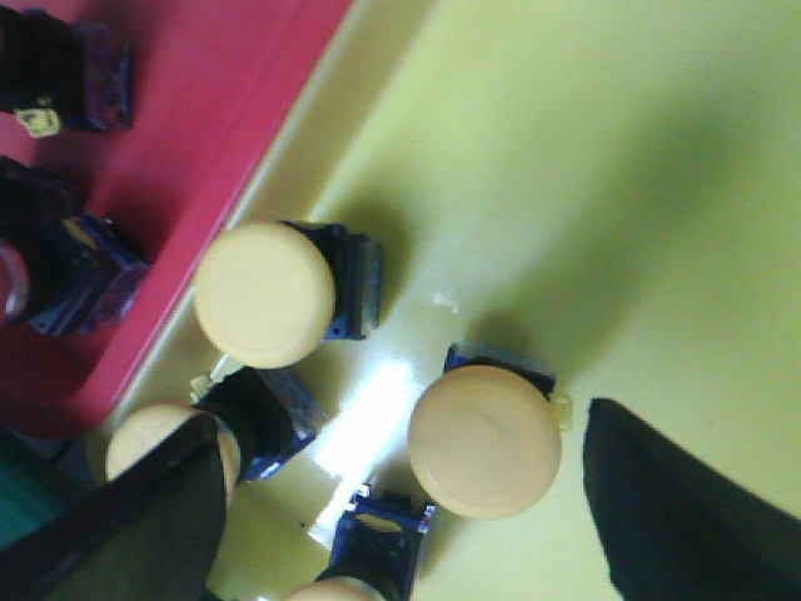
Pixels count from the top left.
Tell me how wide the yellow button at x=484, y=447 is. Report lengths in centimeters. It measures about 4.1 centimeters.
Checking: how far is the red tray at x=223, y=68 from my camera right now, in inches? It's roughly 9.3 inches from the lens.
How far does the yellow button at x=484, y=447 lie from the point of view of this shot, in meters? Close to 0.165 meters.
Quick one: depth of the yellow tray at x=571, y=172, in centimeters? It's roughly 21.5 centimeters from the lens.
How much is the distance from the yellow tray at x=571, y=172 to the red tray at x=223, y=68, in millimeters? About 136 millimeters, straight-line.
